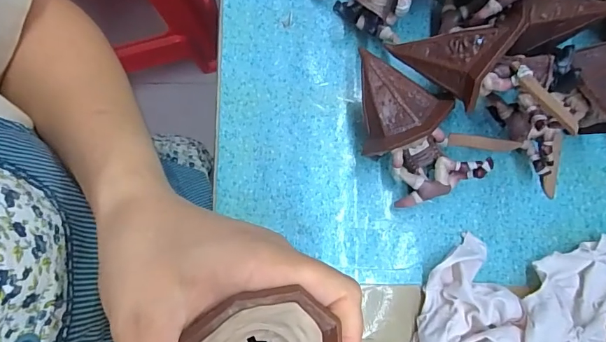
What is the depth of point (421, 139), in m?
0.248
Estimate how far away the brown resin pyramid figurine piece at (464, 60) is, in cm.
23.8
